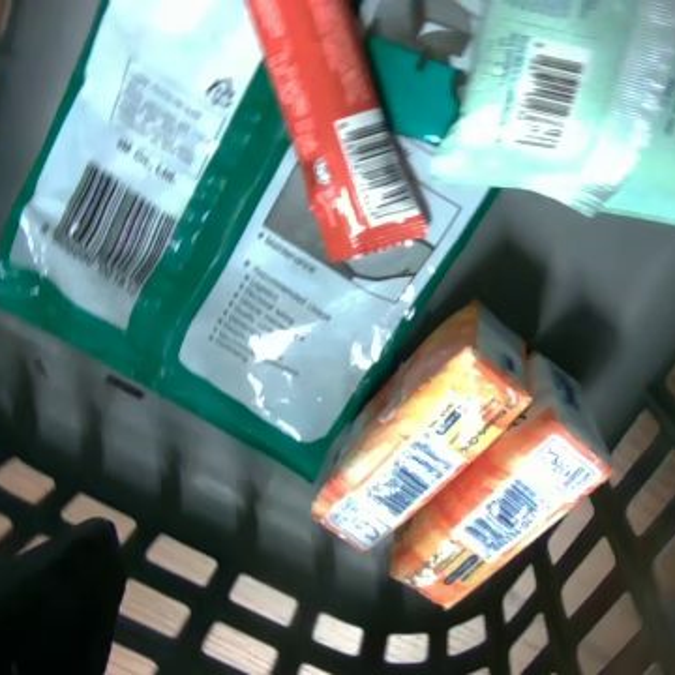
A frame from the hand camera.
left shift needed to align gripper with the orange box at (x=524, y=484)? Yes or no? No
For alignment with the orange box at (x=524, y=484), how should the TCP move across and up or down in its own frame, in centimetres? right 3.5; down 4.5
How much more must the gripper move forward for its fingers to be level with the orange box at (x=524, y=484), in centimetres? 7.1
